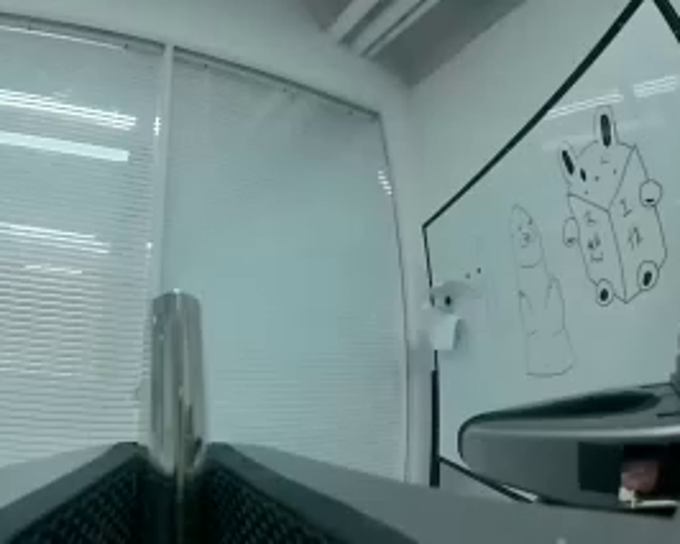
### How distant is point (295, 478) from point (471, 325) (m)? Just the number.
1.354

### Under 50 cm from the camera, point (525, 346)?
No.

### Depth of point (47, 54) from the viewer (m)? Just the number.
0.971

